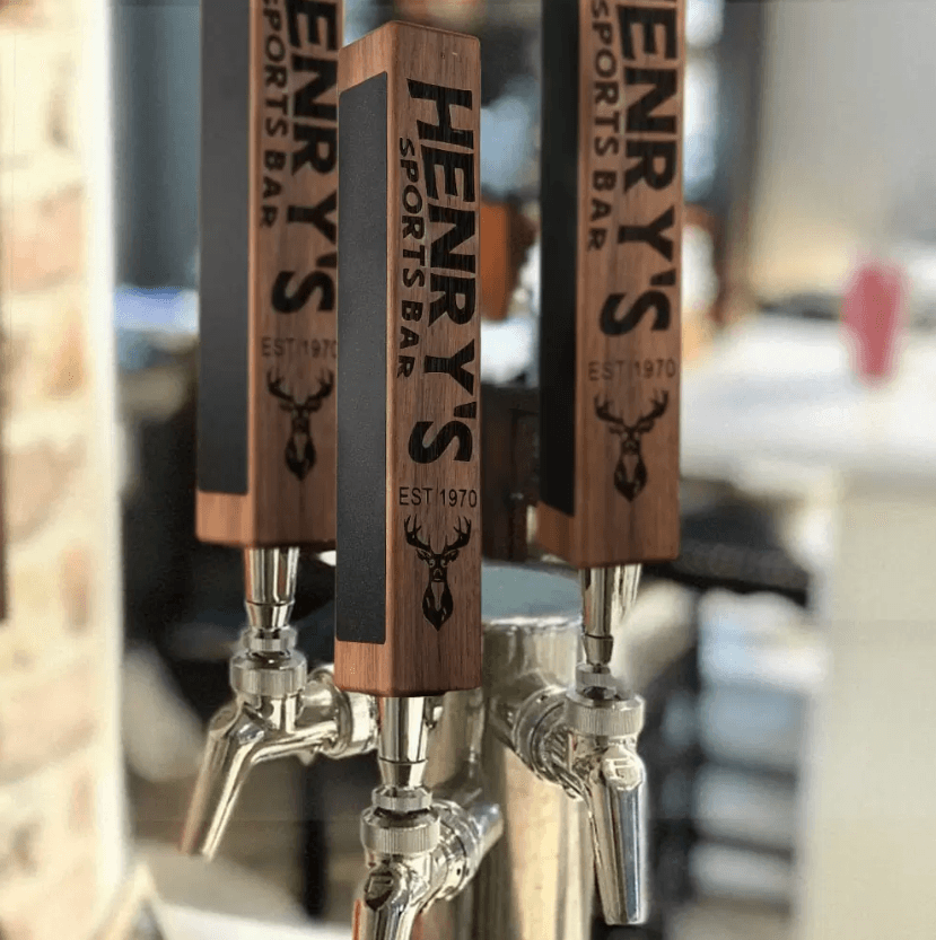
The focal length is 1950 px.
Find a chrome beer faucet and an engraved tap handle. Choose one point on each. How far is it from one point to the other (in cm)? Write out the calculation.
Chrome beer faucet: pixel (591, 745), depth ≈ 76.4 cm
Engraved tap handle: pixel (408, 366), depth ≈ 69.5 cm
Offset across the image ≈ 16.1 cm
Depth offset = 76.4 - 69.5 = 6.9 cm
Total distance = √(offset across the image² + depth offset²) = √(16.1² + 6.9²) = 17.5 cm
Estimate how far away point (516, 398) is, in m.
0.902
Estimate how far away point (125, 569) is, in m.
1.140
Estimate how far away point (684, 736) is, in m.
1.142
